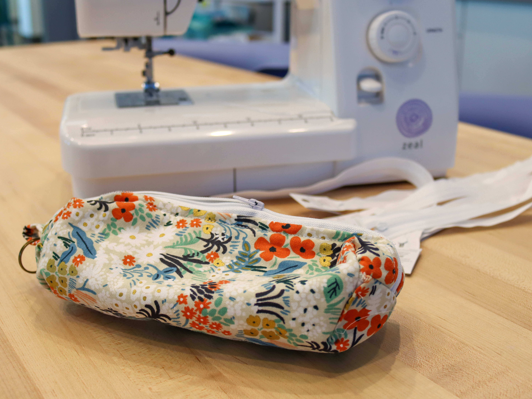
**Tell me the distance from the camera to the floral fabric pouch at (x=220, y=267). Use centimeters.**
51.3 centimeters

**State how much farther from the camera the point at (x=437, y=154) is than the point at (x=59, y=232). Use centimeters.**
21.2 centimeters

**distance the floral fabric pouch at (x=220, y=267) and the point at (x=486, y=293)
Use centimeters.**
17.4 centimeters

